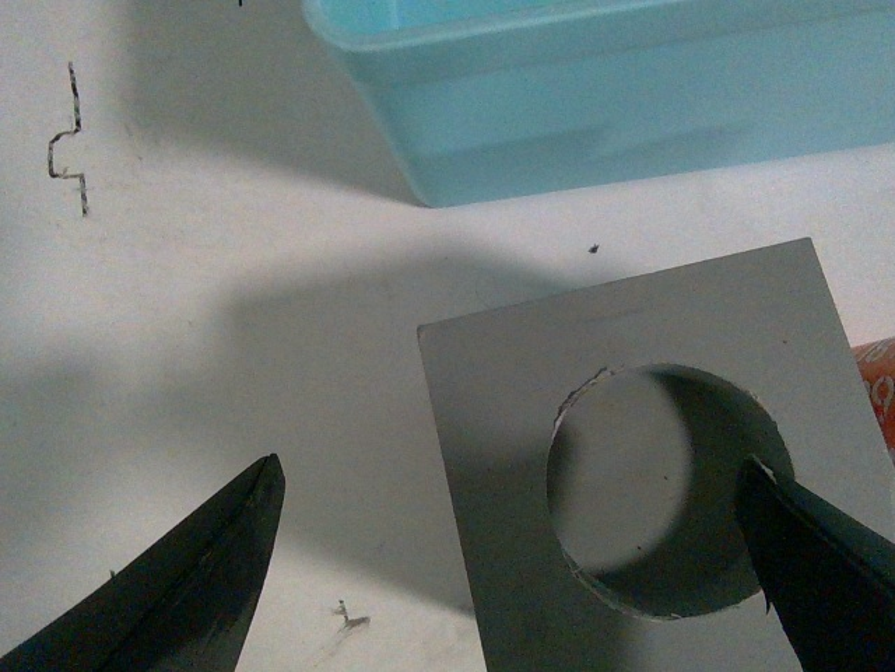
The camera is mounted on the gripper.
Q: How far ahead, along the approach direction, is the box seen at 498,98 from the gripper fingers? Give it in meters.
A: 0.071 m along the approach axis.
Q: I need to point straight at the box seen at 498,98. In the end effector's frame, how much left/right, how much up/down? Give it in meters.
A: It's 0.004 m to the right and 0.053 m up.
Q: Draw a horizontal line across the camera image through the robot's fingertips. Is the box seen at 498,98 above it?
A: Yes.
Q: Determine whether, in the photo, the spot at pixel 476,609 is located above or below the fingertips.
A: The spot at pixel 476,609 appears below the fingertips in the photo.
